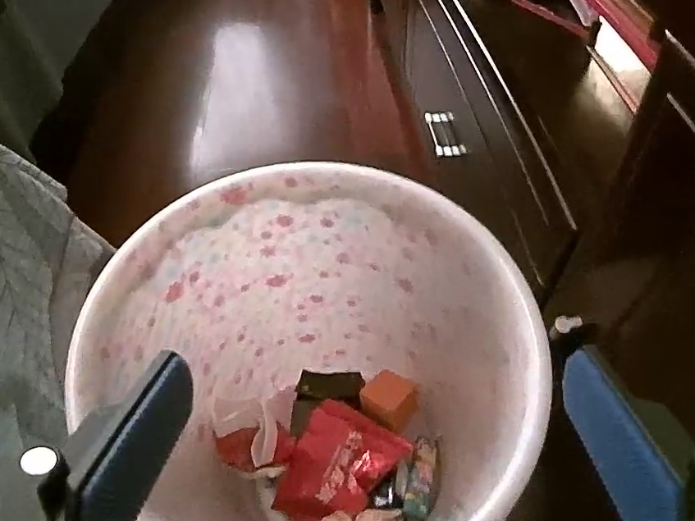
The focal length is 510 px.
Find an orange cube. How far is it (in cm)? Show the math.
Location: (390, 401)
Edge pixels: (365, 383), (414, 414)
Span in the image = √((414 - 365)² + (414 - 383)²) = 58 px
Actual span ≈ 4.9 cm
Depth = focal length × actual span / span in the image = 510 × 4.9 / 58 = 43.1 cm
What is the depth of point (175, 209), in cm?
25.1
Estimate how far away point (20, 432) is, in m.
0.187
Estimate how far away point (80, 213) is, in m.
0.855
